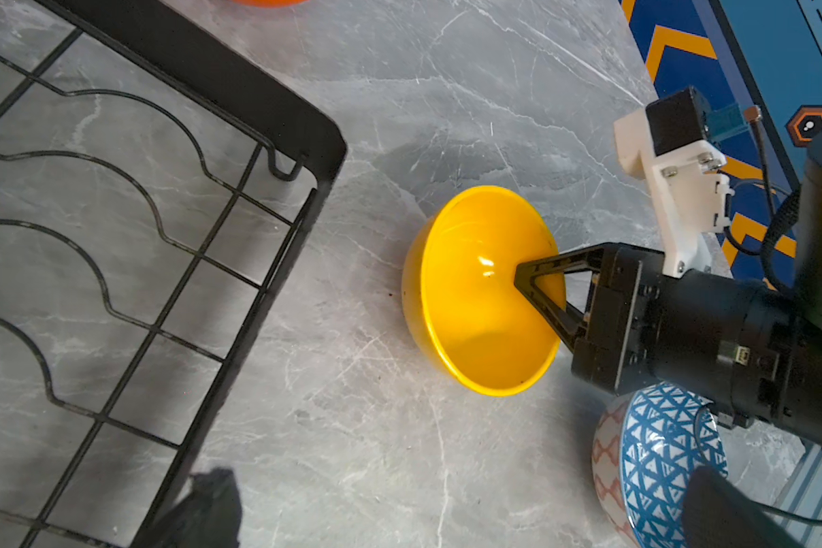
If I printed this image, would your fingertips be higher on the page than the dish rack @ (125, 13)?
No.
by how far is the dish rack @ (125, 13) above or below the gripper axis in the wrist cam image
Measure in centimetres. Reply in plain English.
7.8 cm up relative to the gripper axis.
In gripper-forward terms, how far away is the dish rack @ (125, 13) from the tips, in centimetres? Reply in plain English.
About 15.8 cm, forward only.
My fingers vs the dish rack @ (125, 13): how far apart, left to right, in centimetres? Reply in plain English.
For the dish rack @ (125, 13): 14.5 cm to the left.
